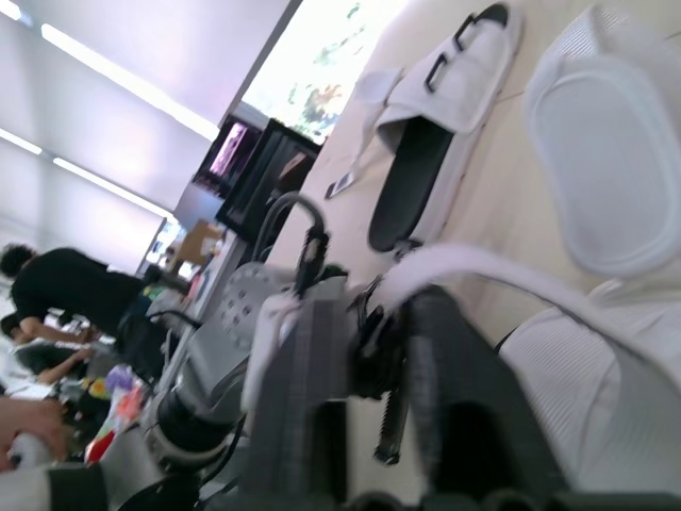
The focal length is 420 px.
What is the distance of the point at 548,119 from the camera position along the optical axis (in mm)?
161

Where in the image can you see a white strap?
(474, 259)

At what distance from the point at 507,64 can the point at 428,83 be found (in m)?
0.07

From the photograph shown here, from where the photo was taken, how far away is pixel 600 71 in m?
0.14

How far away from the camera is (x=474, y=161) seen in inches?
12.94

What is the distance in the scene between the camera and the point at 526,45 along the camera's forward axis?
0.34m

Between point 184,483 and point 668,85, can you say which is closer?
point 668,85

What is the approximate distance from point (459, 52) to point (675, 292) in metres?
0.26

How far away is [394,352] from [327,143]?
675mm

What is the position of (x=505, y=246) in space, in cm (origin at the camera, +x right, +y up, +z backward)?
(10.4, 0.8, -25.8)

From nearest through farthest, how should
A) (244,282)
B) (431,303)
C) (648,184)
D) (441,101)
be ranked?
(431,303)
(648,184)
(244,282)
(441,101)

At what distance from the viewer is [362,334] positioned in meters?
0.08

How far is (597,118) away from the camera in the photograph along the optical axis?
14.5 cm

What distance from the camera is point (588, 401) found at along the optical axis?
5.92 inches

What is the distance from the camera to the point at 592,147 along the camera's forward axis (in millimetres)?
151

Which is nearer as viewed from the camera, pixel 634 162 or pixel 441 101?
pixel 634 162

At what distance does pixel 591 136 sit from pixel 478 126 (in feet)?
0.66

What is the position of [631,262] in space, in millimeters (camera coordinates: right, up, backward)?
(100, -1, -139)
